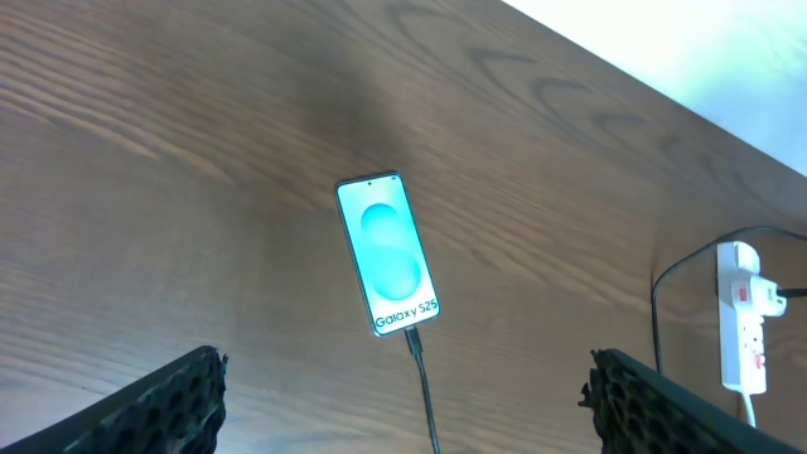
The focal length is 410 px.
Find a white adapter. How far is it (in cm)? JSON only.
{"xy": [749, 298], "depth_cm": 53.2}
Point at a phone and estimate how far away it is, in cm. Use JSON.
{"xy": [387, 252], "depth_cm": 38.8}
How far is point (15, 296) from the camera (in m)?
0.282
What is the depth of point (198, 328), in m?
0.322
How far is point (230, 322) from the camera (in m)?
0.331
